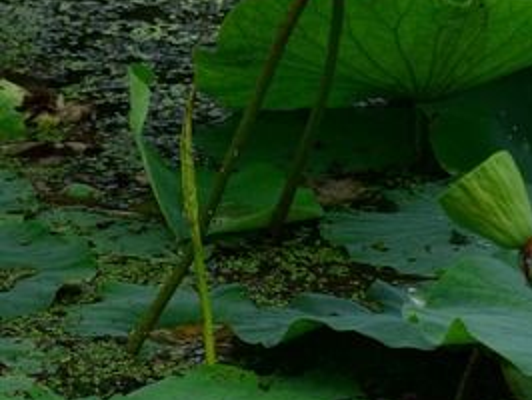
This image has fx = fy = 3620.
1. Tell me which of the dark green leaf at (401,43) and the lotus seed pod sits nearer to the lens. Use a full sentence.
Out of the dark green leaf at (401,43) and the lotus seed pod, closest to the camera is the lotus seed pod.
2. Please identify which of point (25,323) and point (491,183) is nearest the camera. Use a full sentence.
Measured from the camera, the closer of point (25,323) and point (491,183) is point (491,183).
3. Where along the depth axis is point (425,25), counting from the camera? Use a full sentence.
Measured from the camera, point (425,25) is 9.0 feet away.
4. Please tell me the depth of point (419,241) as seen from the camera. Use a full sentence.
The distance between the camera and point (419,241) comes out to 9.0 feet.
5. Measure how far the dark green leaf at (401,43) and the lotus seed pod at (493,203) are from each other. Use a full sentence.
Between the dark green leaf at (401,43) and the lotus seed pod at (493,203), the distance is 2.4 feet.
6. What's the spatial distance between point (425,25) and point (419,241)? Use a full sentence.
The 3D distance between point (425,25) and point (419,241) comes to 0.5 feet.
